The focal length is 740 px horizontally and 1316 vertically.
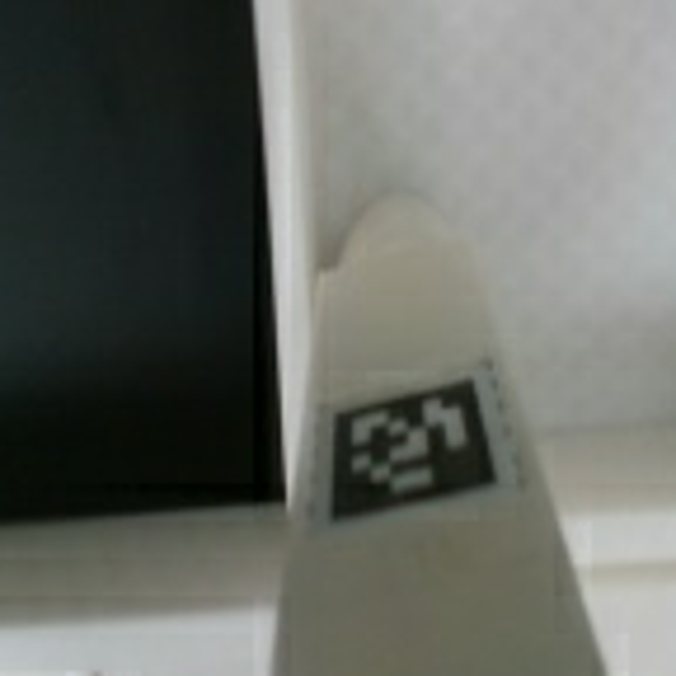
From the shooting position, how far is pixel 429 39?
16.5 centimetres

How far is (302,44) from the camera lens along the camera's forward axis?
16.6 centimetres

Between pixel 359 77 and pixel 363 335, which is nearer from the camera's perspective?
pixel 363 335

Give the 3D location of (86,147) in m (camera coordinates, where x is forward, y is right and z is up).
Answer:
(0.174, -0.058, 0.025)

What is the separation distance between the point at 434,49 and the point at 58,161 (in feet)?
0.287

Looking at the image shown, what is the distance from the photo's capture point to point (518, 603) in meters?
0.077

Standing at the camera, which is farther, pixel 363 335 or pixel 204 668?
pixel 204 668

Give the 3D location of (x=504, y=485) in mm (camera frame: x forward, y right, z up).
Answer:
(90, 21, -10)

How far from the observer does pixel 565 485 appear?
166 millimetres

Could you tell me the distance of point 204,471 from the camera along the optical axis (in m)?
0.187

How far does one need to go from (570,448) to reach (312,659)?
0.118 metres

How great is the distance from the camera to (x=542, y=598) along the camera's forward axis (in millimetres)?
77

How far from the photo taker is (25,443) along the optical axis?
0.619 feet

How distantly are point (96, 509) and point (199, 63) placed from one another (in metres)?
0.070

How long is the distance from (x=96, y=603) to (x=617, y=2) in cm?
13.8

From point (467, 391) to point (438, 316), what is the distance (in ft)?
0.047

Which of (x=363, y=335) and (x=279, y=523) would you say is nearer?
(x=363, y=335)

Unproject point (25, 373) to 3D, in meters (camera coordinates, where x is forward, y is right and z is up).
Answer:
(0.185, -0.076, -0.005)

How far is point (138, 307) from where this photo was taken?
0.181 meters

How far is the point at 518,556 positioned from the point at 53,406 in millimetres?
138

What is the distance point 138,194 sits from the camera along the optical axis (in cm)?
17.6
